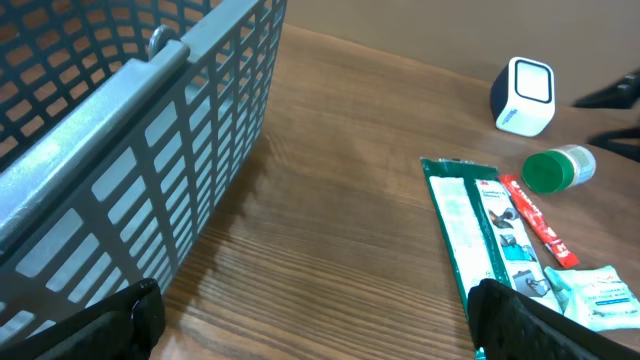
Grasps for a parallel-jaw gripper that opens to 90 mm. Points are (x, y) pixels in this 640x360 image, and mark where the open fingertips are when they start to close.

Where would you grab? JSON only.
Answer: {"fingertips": [[537, 150], [578, 193]]}

